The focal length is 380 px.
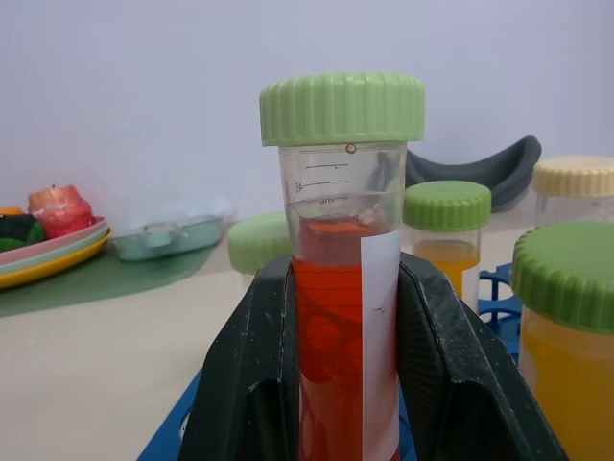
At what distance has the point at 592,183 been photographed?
0.543 ft

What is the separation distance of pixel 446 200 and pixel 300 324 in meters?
0.09

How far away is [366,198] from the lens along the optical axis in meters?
0.08

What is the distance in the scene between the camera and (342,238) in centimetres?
7.6

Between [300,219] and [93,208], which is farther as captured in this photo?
[93,208]

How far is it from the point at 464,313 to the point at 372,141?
0.04 metres

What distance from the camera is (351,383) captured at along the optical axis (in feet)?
0.27

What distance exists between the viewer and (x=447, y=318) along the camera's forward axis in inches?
2.59

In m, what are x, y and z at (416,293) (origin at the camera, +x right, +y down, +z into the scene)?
(0.021, 0.012, 0.073)

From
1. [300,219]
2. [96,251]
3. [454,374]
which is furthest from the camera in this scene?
[96,251]

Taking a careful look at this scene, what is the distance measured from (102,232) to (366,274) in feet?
1.76

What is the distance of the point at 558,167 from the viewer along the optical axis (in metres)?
0.17

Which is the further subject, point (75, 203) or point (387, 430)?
point (75, 203)

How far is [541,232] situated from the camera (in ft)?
0.37

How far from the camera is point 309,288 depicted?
81 millimetres

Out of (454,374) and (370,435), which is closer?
(454,374)

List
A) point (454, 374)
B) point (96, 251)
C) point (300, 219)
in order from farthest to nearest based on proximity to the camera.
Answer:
point (96, 251) > point (300, 219) > point (454, 374)

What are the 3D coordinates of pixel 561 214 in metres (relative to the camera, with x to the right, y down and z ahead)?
(0.117, -0.008, 0.176)

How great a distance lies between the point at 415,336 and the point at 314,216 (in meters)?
0.03

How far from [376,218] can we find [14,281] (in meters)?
0.50

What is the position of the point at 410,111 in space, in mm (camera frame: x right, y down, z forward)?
(19, -23, 73)

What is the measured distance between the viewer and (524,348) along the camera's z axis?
107 millimetres

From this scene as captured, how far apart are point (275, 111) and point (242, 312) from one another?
39 mm
